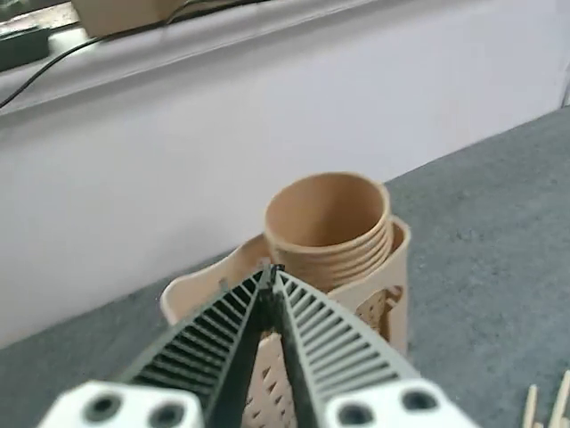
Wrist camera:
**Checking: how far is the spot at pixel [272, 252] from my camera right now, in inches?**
about 9.3 in

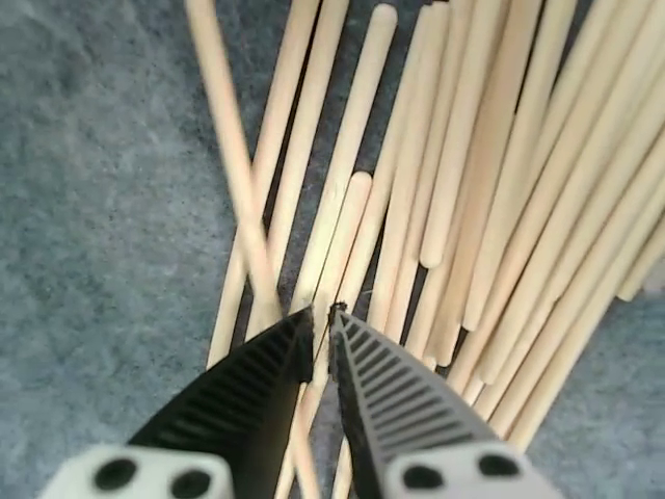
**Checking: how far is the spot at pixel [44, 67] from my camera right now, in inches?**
about 4.4 in

